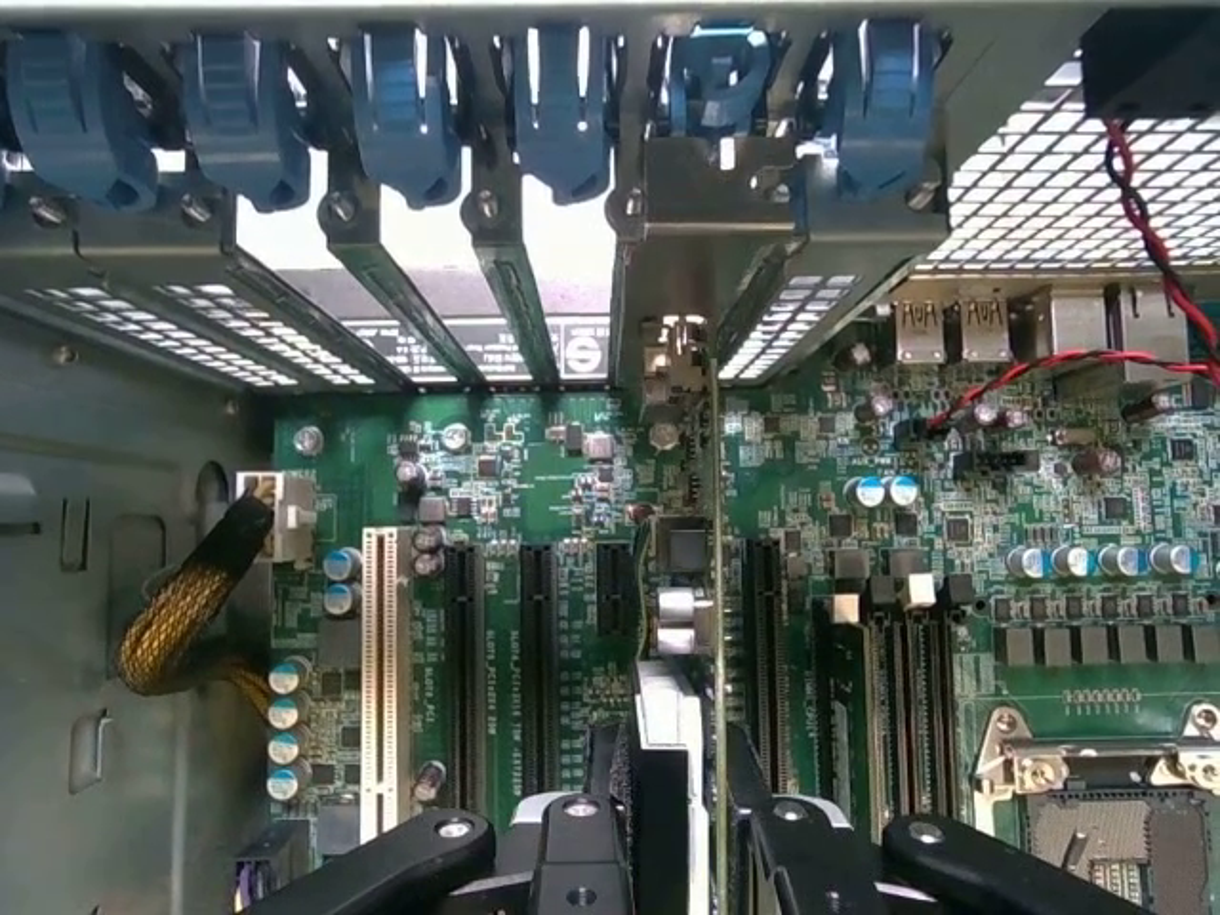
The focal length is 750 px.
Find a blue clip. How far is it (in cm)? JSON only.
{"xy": [243, 122], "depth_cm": 9.2}
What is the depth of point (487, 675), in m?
0.207
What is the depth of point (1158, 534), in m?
0.212
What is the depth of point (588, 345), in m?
0.214
